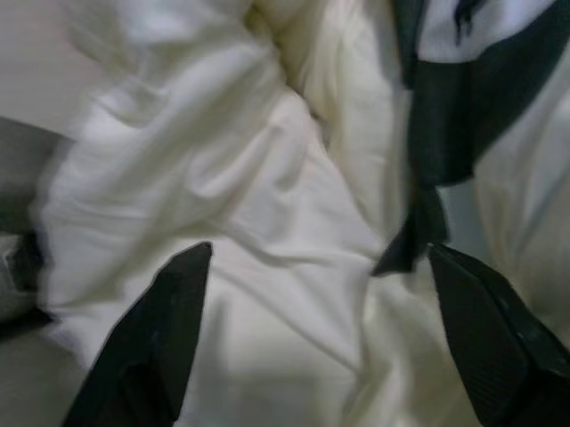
From where the picture was taken, the spot at pixel 150,337 is about 6.8 centimeters away.
The z-distance from the camera to the spot at pixel 146,227 is 14.8 centimeters.
Seen from the camera, the spot at pixel 146,364 lies at a depth of 6.4 centimeters.
The camera's distance to the spot at pixel 360,350 comes out to 14.8 centimeters.
As the crow flies, the spot at pixel 522,352 to the spot at pixel 150,337 is 7.2 centimeters.
In terms of distance to the camera, between the spot at pixel 522,352 and the spot at pixel 353,288 the larger belongs to the spot at pixel 353,288.
